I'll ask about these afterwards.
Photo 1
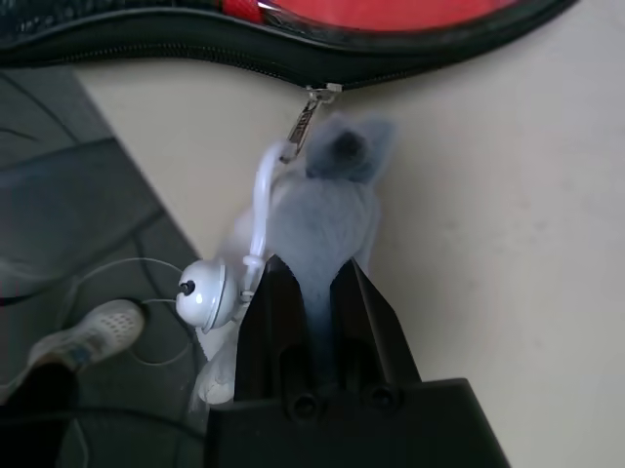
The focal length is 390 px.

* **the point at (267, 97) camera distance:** 19.1 cm
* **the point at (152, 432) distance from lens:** 117.2 cm
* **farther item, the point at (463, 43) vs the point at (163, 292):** the point at (163, 292)
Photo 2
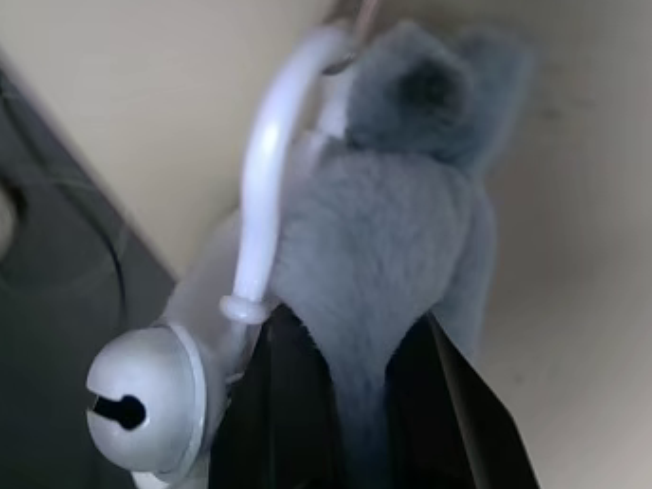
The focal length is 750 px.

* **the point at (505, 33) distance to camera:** 14.8 cm
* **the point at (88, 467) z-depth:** 134.3 cm
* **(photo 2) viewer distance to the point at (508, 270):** 18.0 cm
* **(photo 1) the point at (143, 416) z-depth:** 115.5 cm
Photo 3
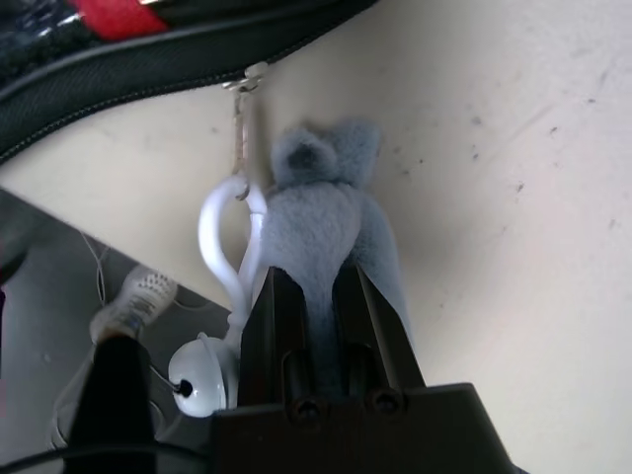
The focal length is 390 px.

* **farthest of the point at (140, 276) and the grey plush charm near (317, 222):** the point at (140, 276)
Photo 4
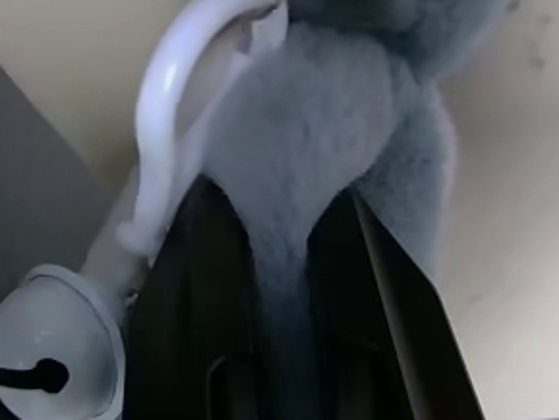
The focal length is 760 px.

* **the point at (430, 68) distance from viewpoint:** 14.9 cm
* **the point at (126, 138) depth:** 15.4 cm
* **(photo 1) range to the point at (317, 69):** 17.6 cm
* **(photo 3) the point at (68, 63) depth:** 11.1 cm
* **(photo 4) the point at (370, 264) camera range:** 10.4 cm
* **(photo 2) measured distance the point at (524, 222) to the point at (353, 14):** 6.3 cm
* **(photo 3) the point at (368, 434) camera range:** 6.3 cm
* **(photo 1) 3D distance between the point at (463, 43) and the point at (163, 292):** 104.4 cm
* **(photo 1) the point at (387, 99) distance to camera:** 18.1 cm
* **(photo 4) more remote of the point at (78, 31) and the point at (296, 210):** the point at (78, 31)
